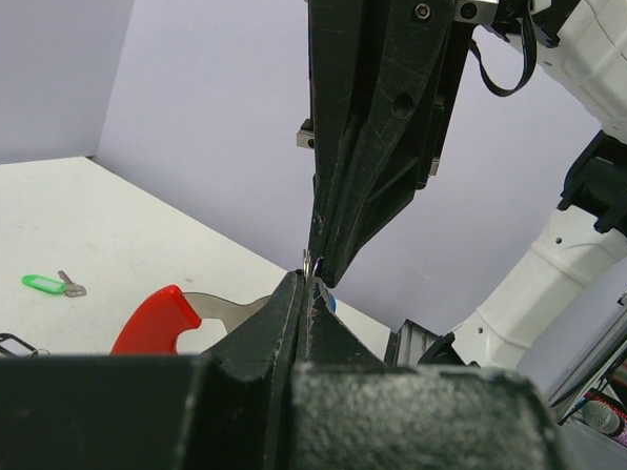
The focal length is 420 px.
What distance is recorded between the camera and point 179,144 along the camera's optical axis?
2.713 ft

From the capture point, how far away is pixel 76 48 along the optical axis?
2.326 feet

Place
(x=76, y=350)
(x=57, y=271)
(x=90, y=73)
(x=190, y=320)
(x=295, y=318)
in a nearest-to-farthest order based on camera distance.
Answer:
(x=295, y=318), (x=190, y=320), (x=76, y=350), (x=57, y=271), (x=90, y=73)

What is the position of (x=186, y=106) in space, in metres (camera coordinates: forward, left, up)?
(0.801, 0.245, 0.248)

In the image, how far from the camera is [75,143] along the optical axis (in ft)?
2.68

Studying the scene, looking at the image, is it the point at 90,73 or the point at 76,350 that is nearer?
the point at 76,350

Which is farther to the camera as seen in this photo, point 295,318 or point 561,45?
point 561,45

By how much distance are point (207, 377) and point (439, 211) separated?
0.72m

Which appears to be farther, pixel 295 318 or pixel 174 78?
pixel 174 78

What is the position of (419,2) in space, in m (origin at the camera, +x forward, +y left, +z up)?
(0.150, -0.039, 0.085)

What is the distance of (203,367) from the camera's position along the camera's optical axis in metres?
0.04

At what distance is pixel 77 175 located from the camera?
75.8 cm

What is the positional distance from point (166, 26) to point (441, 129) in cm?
74.0

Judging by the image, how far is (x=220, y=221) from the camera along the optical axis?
0.84 meters

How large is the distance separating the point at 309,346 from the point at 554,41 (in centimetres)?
27.8

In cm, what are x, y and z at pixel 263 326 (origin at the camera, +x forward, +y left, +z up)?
(9.5, 1.1, -2.1)

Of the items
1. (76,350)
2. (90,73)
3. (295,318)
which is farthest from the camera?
(90,73)

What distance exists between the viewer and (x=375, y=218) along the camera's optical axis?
200mm

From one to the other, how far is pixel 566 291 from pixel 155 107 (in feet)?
2.52

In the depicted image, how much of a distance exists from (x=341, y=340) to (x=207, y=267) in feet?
2.02

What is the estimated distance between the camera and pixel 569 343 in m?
0.71

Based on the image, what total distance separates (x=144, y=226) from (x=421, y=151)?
60.7 cm

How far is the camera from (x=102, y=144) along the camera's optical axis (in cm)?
87.6
